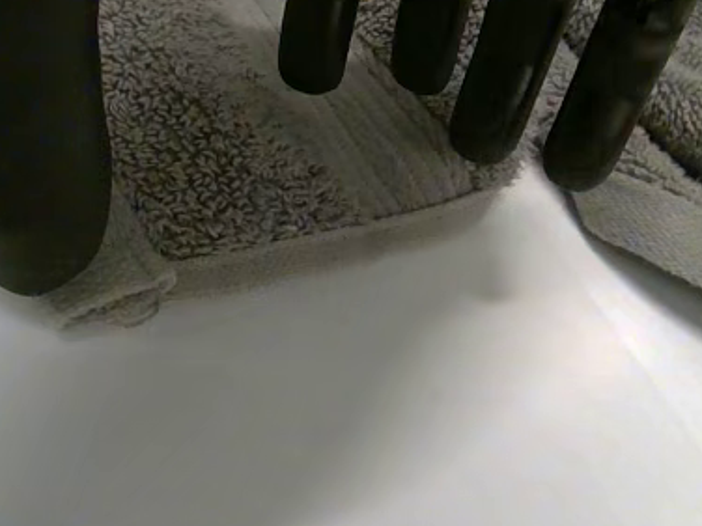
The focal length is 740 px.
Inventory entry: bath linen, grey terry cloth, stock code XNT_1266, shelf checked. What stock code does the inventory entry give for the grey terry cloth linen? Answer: The stock code given is XNT_1266.
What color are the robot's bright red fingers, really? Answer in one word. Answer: Black
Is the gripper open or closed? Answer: The gripper is open, with its fingers extended and apart.
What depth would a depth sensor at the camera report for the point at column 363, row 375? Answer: 144 mm.
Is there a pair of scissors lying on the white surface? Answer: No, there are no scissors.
